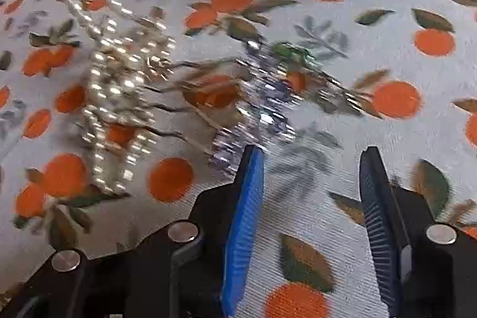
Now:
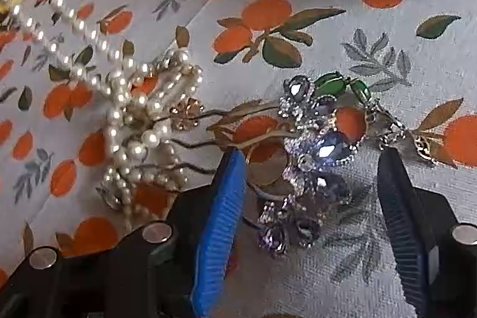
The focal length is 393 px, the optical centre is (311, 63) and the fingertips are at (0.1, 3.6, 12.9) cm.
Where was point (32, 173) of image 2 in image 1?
[7, 120]
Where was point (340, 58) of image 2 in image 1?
[291, 36]
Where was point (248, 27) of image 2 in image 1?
[215, 9]
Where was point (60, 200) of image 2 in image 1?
[33, 141]
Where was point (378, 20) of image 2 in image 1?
[325, 9]
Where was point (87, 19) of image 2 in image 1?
out of view
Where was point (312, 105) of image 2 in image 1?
[265, 65]
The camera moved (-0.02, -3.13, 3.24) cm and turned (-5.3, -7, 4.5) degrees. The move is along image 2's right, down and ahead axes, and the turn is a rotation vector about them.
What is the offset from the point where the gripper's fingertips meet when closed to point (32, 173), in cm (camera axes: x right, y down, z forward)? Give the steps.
Match in image 1: (7, 120)
Lens distortion: too large to triangulate
Depth: about 16.9 cm
Right of the camera: about -15.2 cm
Down from the camera: about 6.0 cm
Offset = (right, down, depth) - fingertips = (-15.2, 6.0, 16.9) - (0.1, 3.6, 12.9) = (-15.3, 2.4, 4.0) cm
Between the fingers? no
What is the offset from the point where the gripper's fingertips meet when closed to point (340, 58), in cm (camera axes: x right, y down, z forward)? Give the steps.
Match in image 1: (291, 36)
Lens distortion: small
Without the rotation = (291, 36) rotated by (5.3, 7, -4.5) degrees = (336, -1)
Shift in y = -1 - 58 = -59 px
Pixels from centre = -1 - 63 = -64 px
Depth = (focal length * move down - pixels from centre * move ahead) / shift = (393 * (-3.13) - (-64) * 3.24) / (-59) = (-1230.09 - (-207.36)) / (-59) = -1022.73 / (-59) = 17.3 cm
Right of the camera = (x - centre x) * depth / focal length = (340 - 311) * 17.3 / 393 = 1.3 cm
Down from the camera = (y - centre y) * depth / focal length = (58 - 63) * 17.3 / 393 = -0.2 cm
Offset = (right, down, depth) - fingertips = (1.3, -0.2, 17.3) - (0.1, 3.6, 12.9) = (1.2, -3.8, 4.4) cm
Between the fingers? no
